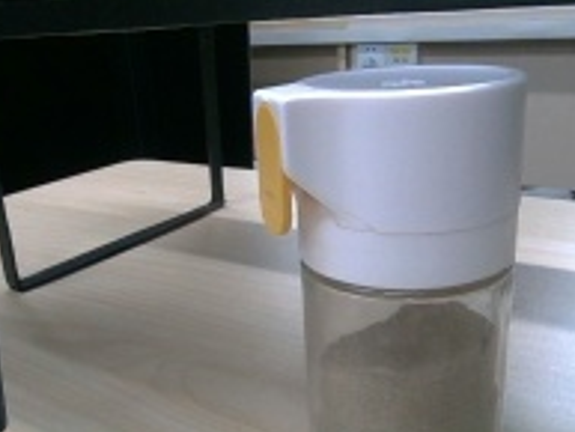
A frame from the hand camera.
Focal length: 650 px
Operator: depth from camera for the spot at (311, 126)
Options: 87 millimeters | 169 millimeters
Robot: 169 millimeters
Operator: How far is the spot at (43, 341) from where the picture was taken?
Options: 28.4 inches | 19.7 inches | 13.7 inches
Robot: 13.7 inches
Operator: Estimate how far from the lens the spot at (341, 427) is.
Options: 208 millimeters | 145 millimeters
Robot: 208 millimeters
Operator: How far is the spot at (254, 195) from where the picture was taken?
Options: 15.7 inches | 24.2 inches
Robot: 24.2 inches
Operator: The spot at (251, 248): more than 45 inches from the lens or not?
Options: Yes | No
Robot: No
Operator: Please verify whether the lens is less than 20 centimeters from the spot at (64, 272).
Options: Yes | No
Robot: No
